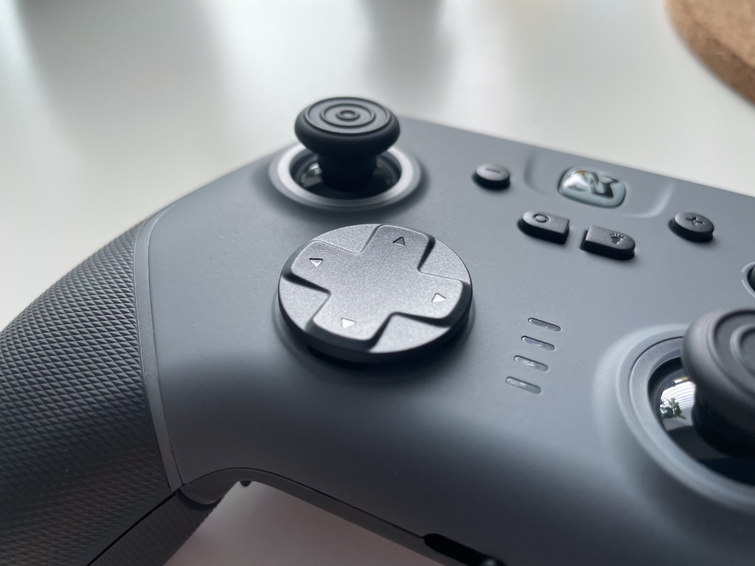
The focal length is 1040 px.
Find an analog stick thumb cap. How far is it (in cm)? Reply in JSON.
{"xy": [346, 136], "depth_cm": 17.0}
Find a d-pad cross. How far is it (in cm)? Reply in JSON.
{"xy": [375, 283], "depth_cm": 15.1}
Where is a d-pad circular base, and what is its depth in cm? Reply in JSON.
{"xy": [374, 294], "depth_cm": 15.0}
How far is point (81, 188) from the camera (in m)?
0.210
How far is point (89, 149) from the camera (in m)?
0.221
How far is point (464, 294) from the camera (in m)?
0.149
